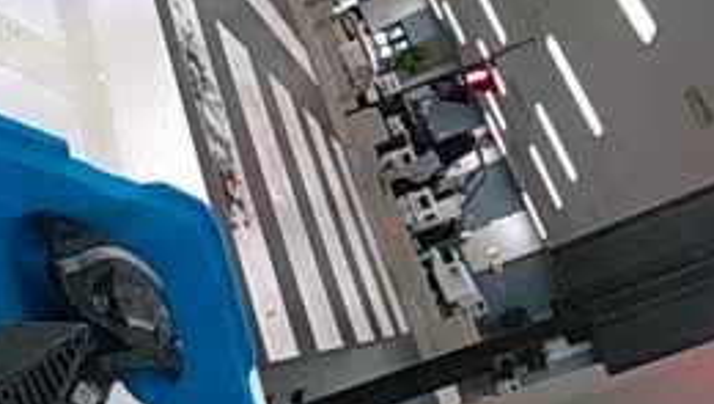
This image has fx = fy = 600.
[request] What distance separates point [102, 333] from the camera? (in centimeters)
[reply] Somewhere near 29.8 cm.
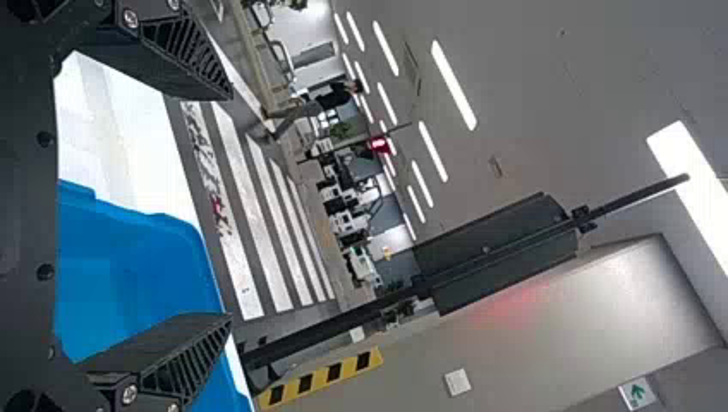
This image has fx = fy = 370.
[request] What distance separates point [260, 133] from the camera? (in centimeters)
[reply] Somewhere near 549.9 cm.
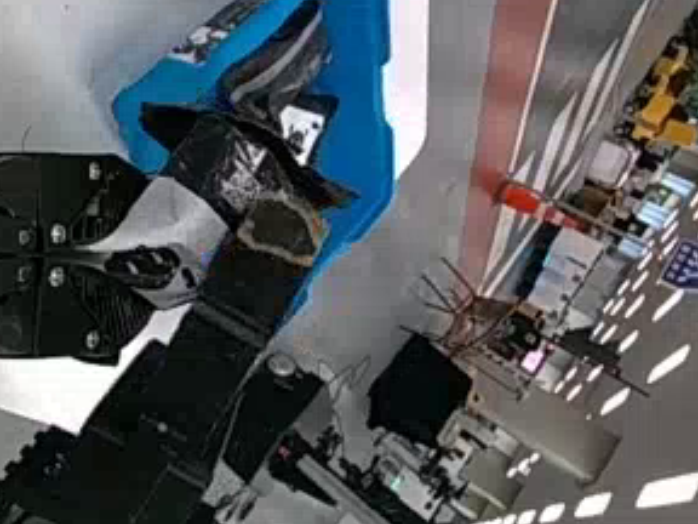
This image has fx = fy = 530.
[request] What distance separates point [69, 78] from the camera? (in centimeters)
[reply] Somewhere near 30.7 cm.
